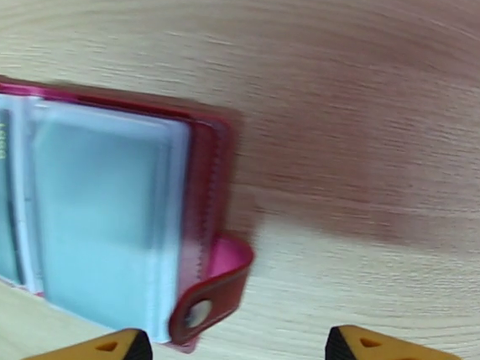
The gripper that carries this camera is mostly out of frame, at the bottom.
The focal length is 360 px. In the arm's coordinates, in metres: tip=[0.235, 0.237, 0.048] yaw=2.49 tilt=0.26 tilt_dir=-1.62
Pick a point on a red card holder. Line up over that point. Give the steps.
Red card holder: at (216, 260)
Spot straight below the gripper: (257, 272)
Gap right in the image ≈ -0.015 m
Gap up in the image ≈ 0.006 m
Image right, in the arm's axes = (cos(yaw), sin(yaw)) = (cos(2.49), sin(2.49)) = (-0.795, 0.606)
Image up, in the arm's axes = (-sin(yaw), cos(yaw)) = (-0.606, -0.795)
Move = gap right * image right + gap up * image up = -0.015 * (-0.795, 0.606) + 0.006 * (-0.606, -0.795) = (0.008, -0.014) m
Target = tip + move = (0.235, 0.237) + (0.008, -0.014) = (0.243, 0.223) m
Distance to move = sqrt(0.008^2 + (-0.014)^2) = 0.016 m
Already lined up (within 0.02 m)? 0.016 < 0.02, so yes
